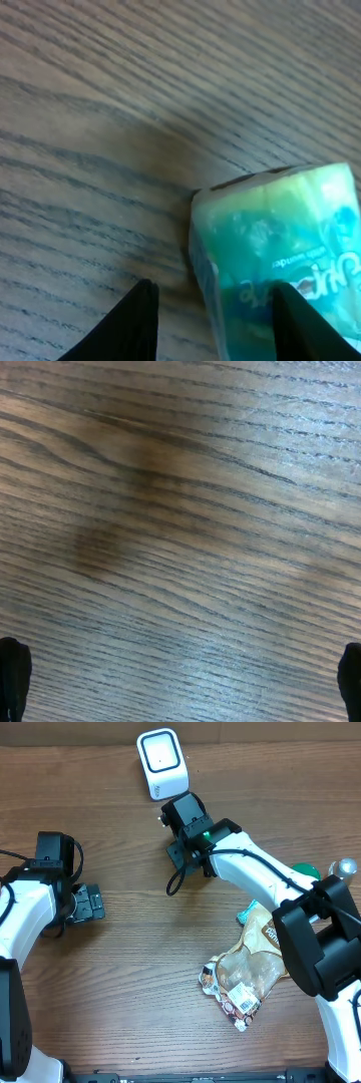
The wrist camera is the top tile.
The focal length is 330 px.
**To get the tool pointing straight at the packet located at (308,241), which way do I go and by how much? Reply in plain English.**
Depth aside, aligning with the packet located at (308,241) needs a move of 0.024 m right and 0.017 m up.

